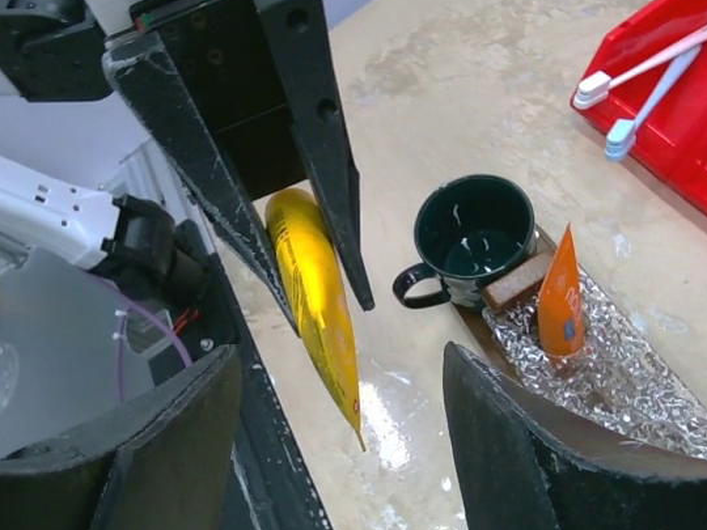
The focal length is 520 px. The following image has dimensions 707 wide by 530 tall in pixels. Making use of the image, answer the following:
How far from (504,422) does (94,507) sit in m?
0.064

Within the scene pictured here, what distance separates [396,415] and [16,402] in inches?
20.28

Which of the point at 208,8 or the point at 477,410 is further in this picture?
the point at 208,8

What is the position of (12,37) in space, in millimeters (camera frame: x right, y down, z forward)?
(-168, -112, 253)

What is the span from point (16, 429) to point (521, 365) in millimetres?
625

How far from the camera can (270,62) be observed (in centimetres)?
19.6

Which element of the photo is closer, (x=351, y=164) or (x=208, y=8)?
(x=208, y=8)

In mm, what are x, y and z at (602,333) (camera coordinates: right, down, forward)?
(163, 45, 337)

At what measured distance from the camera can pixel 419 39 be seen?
25.73 inches

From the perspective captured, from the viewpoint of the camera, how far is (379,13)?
70.5cm

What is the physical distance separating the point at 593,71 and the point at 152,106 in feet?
1.395

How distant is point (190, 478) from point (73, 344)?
0.652 m

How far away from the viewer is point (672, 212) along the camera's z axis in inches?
17.53

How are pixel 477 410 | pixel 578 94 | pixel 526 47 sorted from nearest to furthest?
1. pixel 477 410
2. pixel 578 94
3. pixel 526 47

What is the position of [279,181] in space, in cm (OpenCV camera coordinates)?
(-3.5, -3.9, 24.3)

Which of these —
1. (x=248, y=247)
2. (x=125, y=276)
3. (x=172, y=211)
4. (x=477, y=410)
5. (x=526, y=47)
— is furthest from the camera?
(x=172, y=211)

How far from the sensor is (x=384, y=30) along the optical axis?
687 mm

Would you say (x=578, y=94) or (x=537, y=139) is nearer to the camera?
(x=578, y=94)

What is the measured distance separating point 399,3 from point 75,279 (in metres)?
0.580

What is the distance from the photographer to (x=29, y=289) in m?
0.738

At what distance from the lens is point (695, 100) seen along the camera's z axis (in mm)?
477

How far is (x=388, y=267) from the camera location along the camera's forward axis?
531 mm

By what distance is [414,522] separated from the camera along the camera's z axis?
416 millimetres
